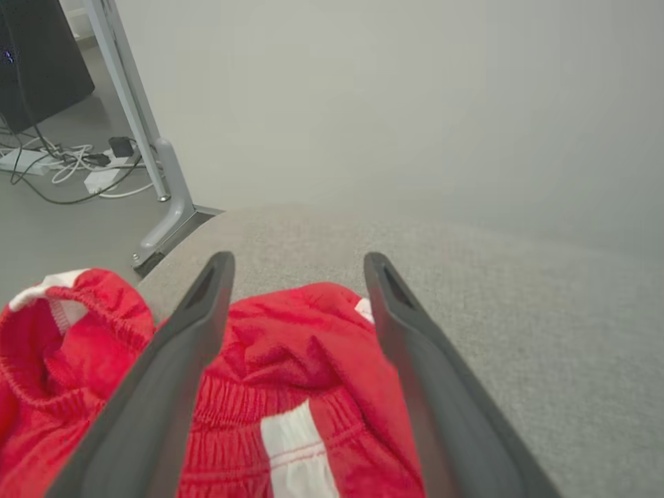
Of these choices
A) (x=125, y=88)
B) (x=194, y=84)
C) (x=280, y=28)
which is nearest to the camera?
(x=280, y=28)

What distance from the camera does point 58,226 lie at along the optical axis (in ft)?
3.069

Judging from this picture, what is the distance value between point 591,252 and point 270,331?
24.6 centimetres

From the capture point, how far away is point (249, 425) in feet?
0.442

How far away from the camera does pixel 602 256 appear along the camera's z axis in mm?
254

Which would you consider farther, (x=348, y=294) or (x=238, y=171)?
(x=238, y=171)

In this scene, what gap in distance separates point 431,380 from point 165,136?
781 mm

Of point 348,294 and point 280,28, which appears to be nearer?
point 348,294

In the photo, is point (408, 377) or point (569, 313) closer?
point (408, 377)

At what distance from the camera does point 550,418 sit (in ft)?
0.537

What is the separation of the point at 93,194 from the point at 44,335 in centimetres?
105.2

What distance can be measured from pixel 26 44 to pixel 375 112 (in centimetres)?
152.9

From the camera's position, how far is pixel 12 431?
0.536 ft

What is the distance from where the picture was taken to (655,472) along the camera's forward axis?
145 mm

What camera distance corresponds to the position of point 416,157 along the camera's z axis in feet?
1.770

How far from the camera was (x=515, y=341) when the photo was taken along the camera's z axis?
19.6 centimetres

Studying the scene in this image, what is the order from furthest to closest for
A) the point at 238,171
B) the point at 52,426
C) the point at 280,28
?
the point at 238,171 > the point at 280,28 > the point at 52,426

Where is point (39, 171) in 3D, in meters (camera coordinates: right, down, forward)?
(-1.058, -0.281, 1.122)

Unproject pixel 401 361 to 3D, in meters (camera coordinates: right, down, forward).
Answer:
(0.016, 0.026, 0.079)

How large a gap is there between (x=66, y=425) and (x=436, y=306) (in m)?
0.213

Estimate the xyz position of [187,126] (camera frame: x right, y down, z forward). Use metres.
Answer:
(-0.292, -0.247, 0.657)

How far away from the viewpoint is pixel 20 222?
0.965m

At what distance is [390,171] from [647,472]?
483mm
